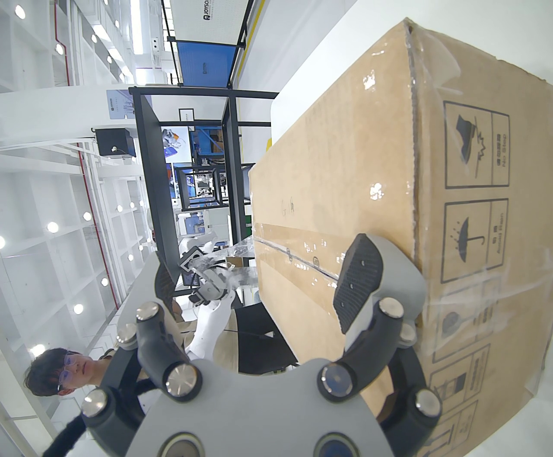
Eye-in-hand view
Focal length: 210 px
<question>what depth is the point at (64, 139) at
Measure in meters.</question>
<answer>2.77</answer>
<question>how much deeper in the frame is the point at (293, 317) than the point at (420, 248)
Measure in meters.</question>
<answer>0.16</answer>
<question>For this image, determine the depth of the point at (112, 245). Measure in meters.</question>
<answer>4.36</answer>
<question>Looking at this photo, what's the depth of the point at (53, 300), in meters?</question>
<answer>3.22</answer>
<question>Could you estimate how far the point at (213, 115) is from the camera, in meters?</question>
<answer>3.57</answer>
<question>the camera and the point at (208, 216) less than 5 metres apart?</question>
<answer>yes</answer>
